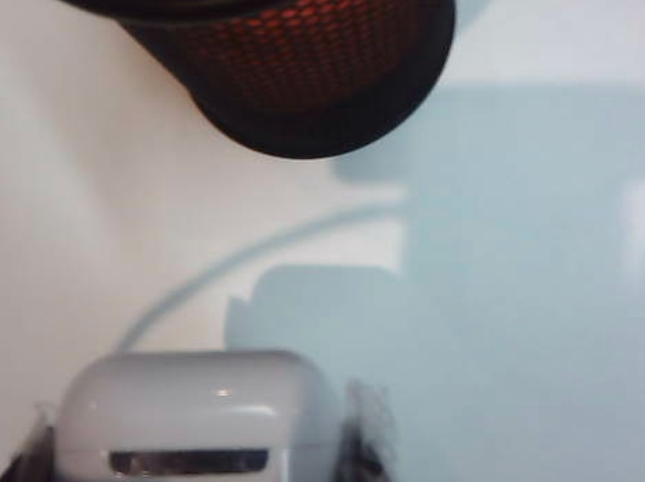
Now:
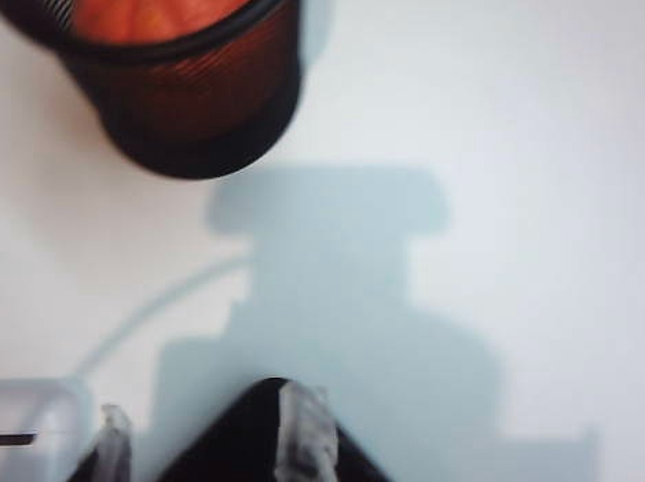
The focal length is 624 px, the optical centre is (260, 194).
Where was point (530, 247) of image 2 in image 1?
out of view
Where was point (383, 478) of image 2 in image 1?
out of view
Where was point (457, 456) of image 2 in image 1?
out of view
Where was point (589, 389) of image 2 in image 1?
out of view
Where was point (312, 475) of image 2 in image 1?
on the gripper
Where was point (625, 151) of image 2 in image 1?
out of view
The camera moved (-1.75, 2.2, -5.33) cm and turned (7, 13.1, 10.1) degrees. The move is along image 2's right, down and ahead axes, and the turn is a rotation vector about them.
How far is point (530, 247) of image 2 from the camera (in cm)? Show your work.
In image 1: out of view, so can't triangulate
Depth by eye ≈ 22.4 cm
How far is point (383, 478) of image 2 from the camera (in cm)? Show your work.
In image 1: out of view, so can't triangulate
Depth by eye ≈ 19.8 cm
